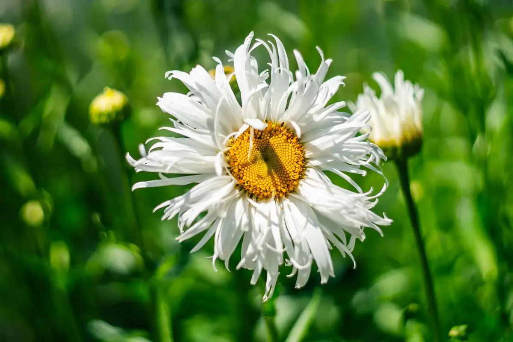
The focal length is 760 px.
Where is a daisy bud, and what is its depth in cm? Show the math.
Pixel: (394, 115)
Edges: (381, 73), (405, 157)
Size in pixels = √((405 - 381)² + (157 - 73)²) = 87 px
Real size ≈ 3.1 cm
Depth = focal length · real size / size in pixels = 760 · 3.1 / 87 = 27.1 cm
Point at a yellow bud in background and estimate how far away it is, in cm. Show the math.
Pixel: (108, 107)
Edges: (89, 118), (128, 98)
Size in pixels = √((128 - 89)² + (118 - 98)²) = 44 px
Real size ≈ 1.7 cm
Depth = focal length · real size / size in pixels = 760 · 1.7 / 44 = 29.4 cm
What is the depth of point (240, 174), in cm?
24.4
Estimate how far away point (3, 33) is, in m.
0.344
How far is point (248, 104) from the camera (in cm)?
23.8
